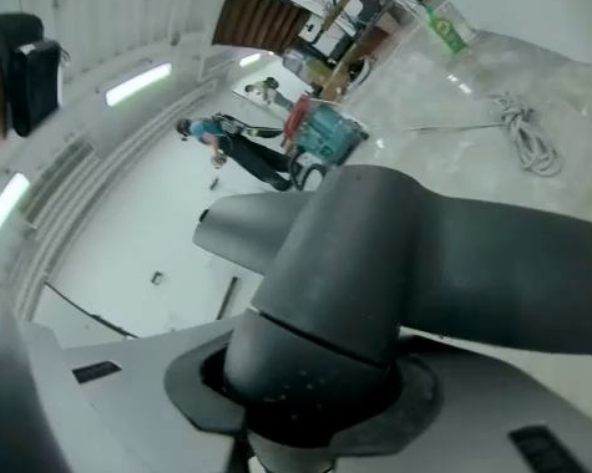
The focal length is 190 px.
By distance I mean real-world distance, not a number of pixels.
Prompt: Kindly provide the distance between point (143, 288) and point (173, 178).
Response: roughly 69.5 inches

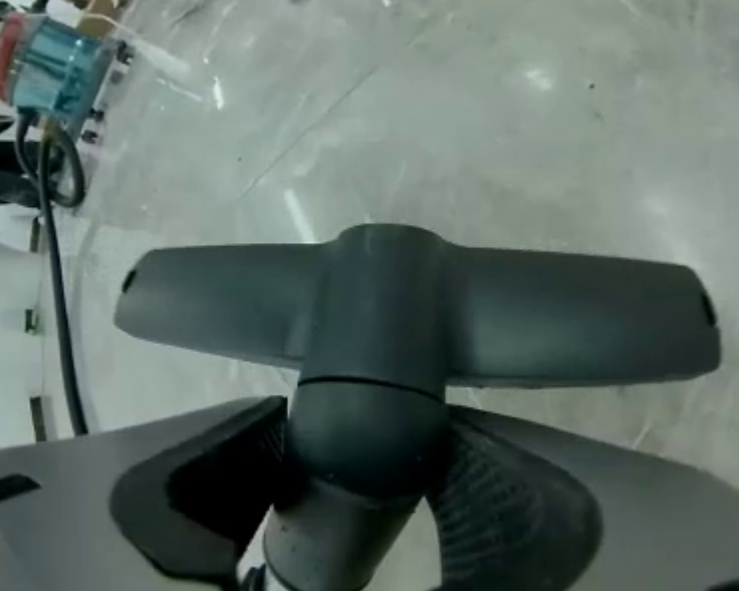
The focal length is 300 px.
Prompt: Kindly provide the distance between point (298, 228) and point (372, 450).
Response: roughly 6.9 inches

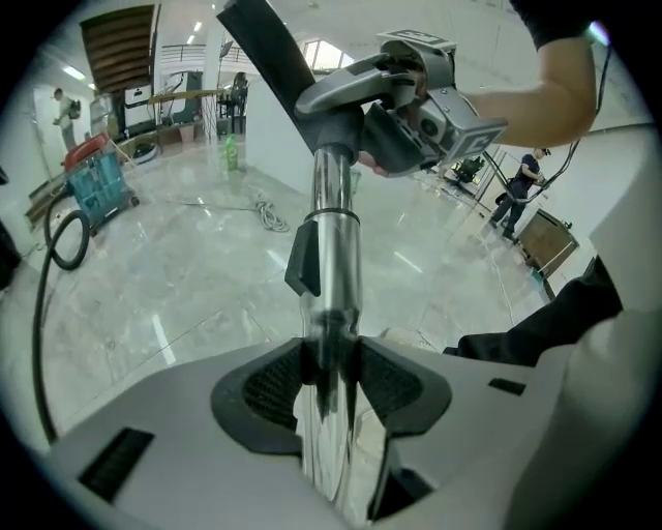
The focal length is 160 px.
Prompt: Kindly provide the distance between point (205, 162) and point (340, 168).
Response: roughly 61.1 inches

